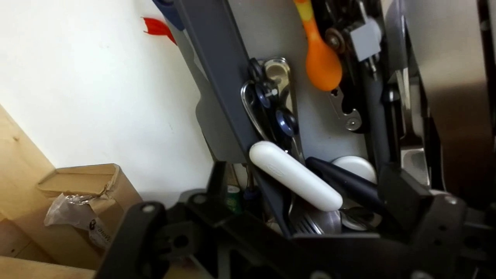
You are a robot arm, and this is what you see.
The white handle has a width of 2.5 cm.
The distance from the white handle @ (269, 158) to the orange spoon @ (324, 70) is 8.8 cm.
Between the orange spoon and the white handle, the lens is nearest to the orange spoon.
